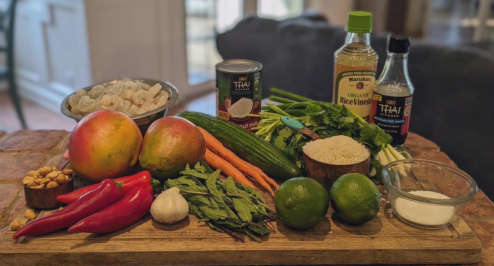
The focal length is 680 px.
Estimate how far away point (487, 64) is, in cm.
140.2
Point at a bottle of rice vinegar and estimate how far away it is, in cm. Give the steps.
Pixel: (356, 66)
Edges: (354, 111), (358, 11)
Size in the image = √((358 − 354)² + (111 − 11)²) = 100 px
Physical size ≈ 15.8 cm
Depth = focal length × physical size ÷ size in the image = 680 × 15.8 ÷ 100 = 107.4 cm
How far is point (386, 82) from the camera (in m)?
1.083
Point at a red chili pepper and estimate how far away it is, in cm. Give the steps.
Pixel: (74, 210)
Edges: (12, 238), (120, 188)
Size in the image = √((120 − 12)² + (238 − 188)²) = 119 px
Physical size ≈ 15.7 cm
Depth = focal length × physical size ÷ size in the image = 680 × 15.7 ÷ 119 = 89.7 cm
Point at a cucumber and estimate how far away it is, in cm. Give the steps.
Pixel: (246, 146)
Edges: (181, 112), (301, 175)
Size in the image = √((301 − 181)² + (175 − 112)²) = 136 px
Physical size ≈ 20.8 cm
Depth = focal length × physical size ÷ size in the image = 680 × 20.8 ÷ 136 = 104.0 cm
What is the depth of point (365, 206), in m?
0.884
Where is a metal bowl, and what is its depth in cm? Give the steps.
Pixel: (136, 119)
Edges: (60, 107), (176, 100)
Size in the image = √((176 − 60)² + (107 − 100)²) = 116 px
Physical size ≈ 17.8 cm
Depth = focal length × physical size ÷ size in the image = 680 × 17.8 ÷ 116 = 104.3 cm
